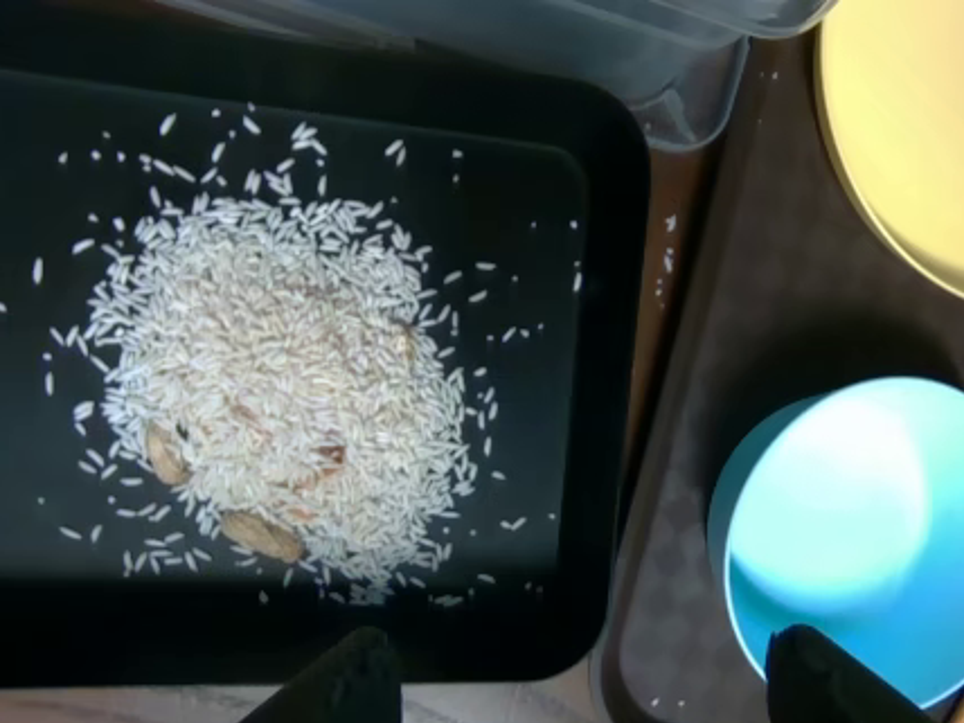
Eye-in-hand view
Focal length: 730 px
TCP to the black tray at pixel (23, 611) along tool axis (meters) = 0.110
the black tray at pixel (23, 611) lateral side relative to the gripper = left
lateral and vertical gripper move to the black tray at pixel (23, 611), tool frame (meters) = left 0.179; down 0.091
